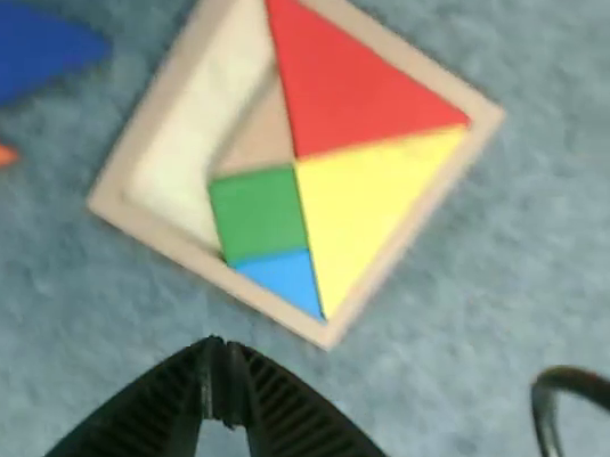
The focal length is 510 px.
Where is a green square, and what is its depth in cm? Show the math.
Pixel: (257, 214)
Endpoints: (217, 223), (299, 205)
Span in the image = sqrt((299 - 217)^2 + (223 - 205)^2) = 84 px
True span ≈ 3.4 cm
Distance = focal length * true span / span in the image = 510 * 3.4 / 84 = 20.6 cm
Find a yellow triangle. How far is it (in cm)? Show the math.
Pixel: (382, 204)
Endpoints: (312, 158), (400, 225)
Span in the image = sqrt((400 - 312)^2 + (225 - 158)^2) = 111 px
True span ≈ 4.5 cm
Distance = focal length * true span / span in the image = 510 * 4.5 / 111 = 20.7 cm
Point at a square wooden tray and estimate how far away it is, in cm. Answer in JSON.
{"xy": [187, 130], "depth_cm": 20.7}
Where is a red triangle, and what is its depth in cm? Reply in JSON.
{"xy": [341, 79], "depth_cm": 19.5}
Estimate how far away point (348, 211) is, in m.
0.209
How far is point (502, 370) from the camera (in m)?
0.234
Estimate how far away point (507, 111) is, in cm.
20.6
